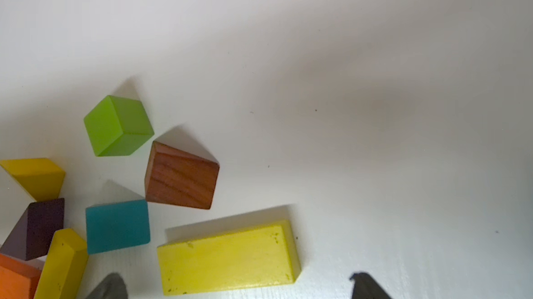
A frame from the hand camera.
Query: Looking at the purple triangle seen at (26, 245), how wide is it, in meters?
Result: 0.029m
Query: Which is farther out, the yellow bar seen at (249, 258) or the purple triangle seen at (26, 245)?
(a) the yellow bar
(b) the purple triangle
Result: b
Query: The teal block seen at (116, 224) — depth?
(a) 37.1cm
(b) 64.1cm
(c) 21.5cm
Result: c
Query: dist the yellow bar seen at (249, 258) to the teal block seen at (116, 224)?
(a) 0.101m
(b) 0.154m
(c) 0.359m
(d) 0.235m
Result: a
